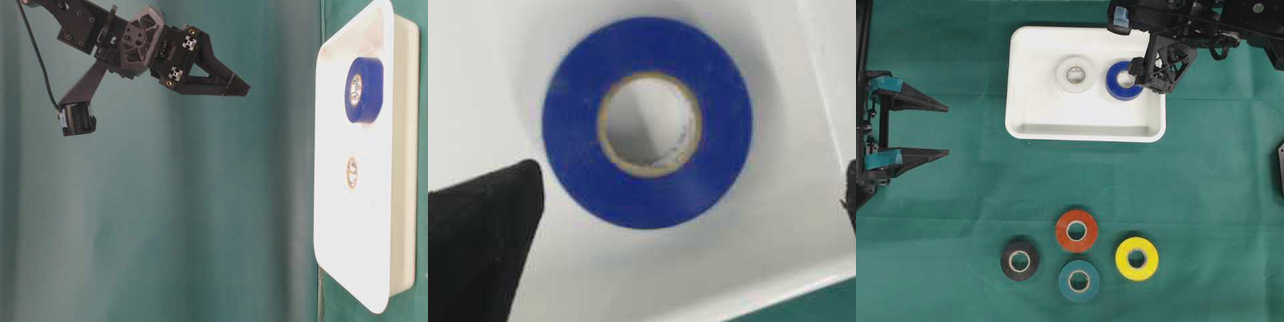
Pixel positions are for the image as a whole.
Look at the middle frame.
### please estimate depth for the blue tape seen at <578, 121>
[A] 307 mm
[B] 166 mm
A

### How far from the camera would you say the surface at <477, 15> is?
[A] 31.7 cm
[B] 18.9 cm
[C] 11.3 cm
A

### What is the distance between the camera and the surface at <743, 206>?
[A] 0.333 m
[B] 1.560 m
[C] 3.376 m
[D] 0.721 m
A

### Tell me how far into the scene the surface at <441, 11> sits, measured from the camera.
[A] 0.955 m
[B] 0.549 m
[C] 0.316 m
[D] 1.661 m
C

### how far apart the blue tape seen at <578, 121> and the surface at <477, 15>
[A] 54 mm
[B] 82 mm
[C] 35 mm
A

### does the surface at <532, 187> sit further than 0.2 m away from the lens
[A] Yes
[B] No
B

